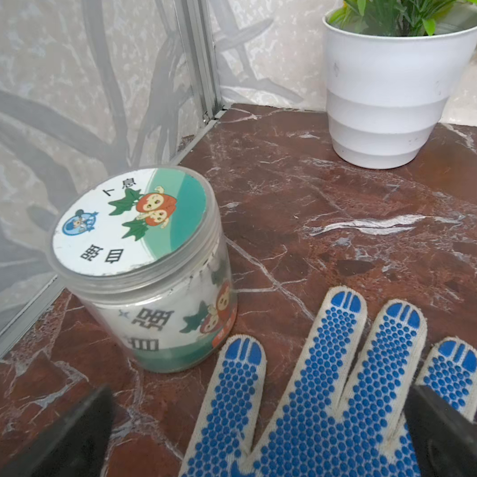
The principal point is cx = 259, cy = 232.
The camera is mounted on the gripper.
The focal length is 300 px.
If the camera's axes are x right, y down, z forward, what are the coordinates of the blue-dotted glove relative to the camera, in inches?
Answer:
(1.4, 3.9, 5.8)
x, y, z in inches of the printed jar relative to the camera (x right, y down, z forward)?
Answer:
(-2.1, 0.3, 5.2)
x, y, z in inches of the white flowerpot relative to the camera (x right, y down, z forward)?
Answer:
(4.1, -4.4, 9.2)
